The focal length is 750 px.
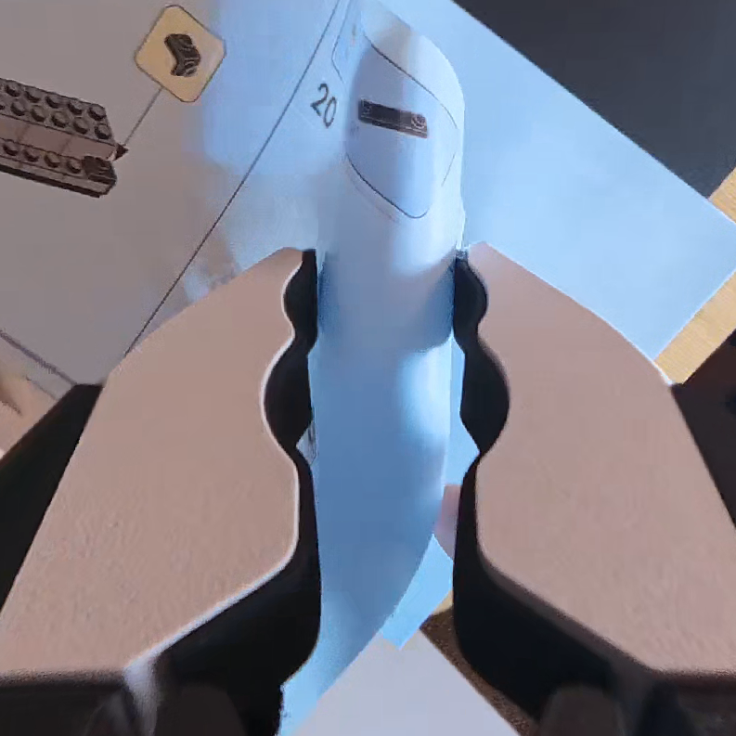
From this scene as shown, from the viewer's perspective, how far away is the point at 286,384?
10.0 cm

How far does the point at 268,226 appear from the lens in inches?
6.49

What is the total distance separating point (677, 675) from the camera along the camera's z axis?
6.5 centimetres

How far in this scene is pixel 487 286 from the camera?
0.11 metres

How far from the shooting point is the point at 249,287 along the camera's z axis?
0.11 m

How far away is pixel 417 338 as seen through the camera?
125mm

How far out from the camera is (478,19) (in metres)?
0.15

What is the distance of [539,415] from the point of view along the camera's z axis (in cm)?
9.0
